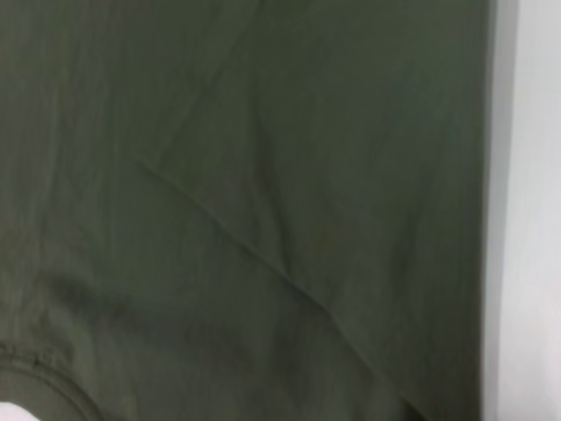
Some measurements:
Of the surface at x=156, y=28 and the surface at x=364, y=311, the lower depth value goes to the surface at x=364, y=311.
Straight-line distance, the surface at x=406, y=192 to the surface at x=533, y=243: 2.0 in.
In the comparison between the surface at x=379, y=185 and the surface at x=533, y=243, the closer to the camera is the surface at x=533, y=243.
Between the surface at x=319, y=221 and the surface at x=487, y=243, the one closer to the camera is the surface at x=487, y=243.
